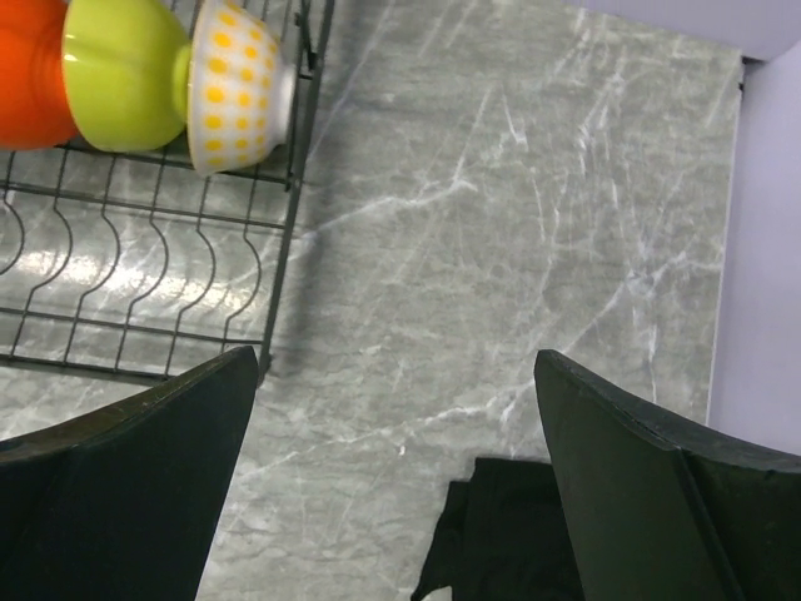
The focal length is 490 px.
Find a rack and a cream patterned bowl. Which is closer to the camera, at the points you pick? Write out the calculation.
Rack: pixel (138, 262), depth ≈ 38.6 cm
Cream patterned bowl: pixel (240, 75), depth ≈ 29.7 cm
Compare the depths: 29.7 < 38.6
Closer to the camera: cream patterned bowl
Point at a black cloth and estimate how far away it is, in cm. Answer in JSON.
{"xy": [502, 547], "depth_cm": 36.4}
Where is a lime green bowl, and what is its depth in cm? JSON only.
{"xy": [127, 49], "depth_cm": 29.5}
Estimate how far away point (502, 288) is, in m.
0.419
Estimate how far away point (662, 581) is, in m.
0.077
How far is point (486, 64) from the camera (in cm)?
44.0
